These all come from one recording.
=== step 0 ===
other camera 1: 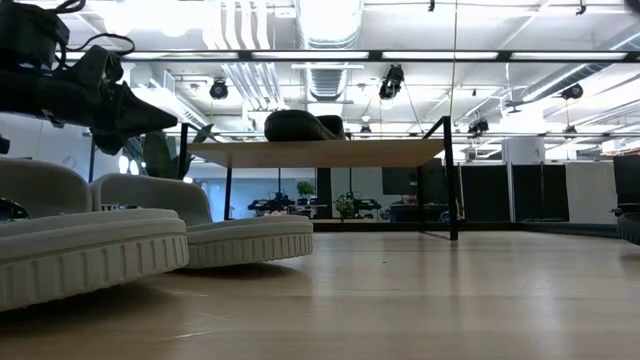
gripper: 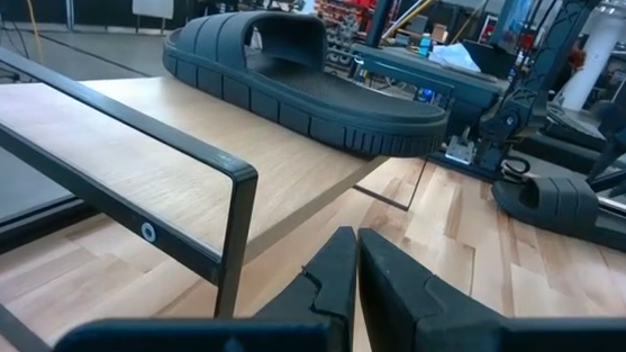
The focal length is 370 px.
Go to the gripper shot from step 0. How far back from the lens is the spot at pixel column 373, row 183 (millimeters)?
533

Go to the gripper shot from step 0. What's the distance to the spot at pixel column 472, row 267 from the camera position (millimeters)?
392

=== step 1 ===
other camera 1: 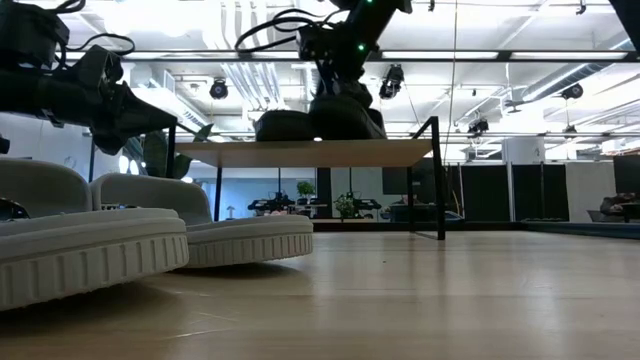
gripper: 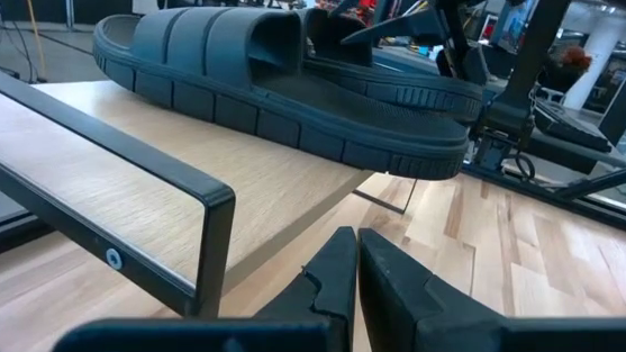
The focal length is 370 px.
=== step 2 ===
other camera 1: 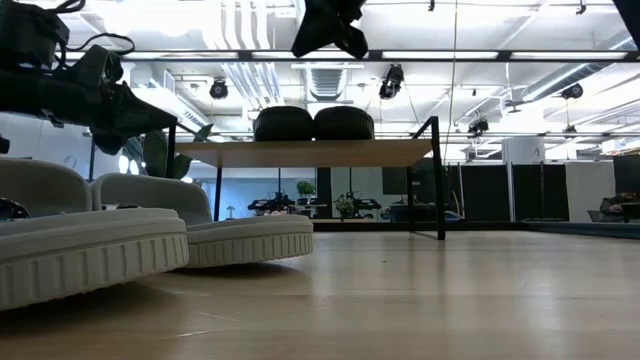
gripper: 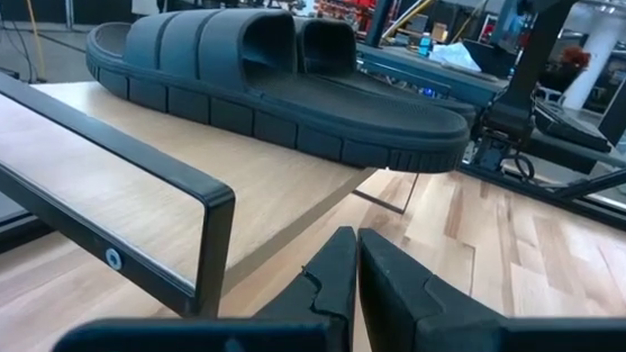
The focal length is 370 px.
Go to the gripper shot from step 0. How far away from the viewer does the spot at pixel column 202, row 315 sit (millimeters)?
271

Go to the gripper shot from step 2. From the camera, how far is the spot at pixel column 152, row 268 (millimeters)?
112

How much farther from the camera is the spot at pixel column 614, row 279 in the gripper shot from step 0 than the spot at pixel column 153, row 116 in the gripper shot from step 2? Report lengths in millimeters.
187

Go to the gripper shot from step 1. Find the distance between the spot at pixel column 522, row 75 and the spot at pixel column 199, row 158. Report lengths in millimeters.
590

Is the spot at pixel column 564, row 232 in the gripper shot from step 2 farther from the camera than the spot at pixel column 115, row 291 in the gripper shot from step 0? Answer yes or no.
yes

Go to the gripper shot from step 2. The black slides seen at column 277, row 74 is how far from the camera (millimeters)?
273

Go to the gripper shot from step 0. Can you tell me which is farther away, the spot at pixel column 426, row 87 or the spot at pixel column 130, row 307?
spot at pixel column 426, row 87

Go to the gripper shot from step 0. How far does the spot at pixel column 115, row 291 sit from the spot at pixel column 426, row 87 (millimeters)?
830

